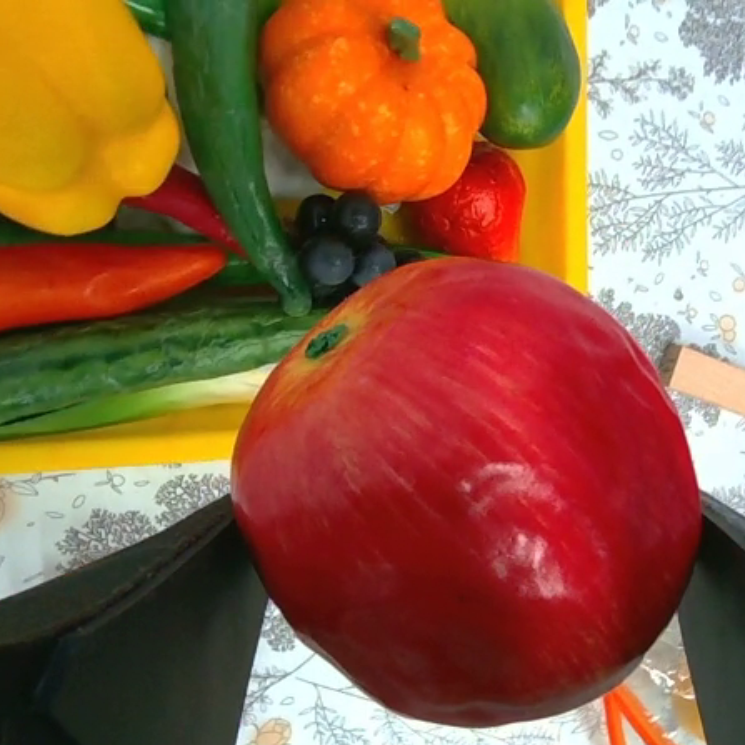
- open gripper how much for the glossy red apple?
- 7.4 centimeters
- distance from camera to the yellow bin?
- 28.5 centimeters
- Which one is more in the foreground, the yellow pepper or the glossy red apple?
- The glossy red apple
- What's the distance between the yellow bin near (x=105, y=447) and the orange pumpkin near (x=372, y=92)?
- 17.3 centimeters
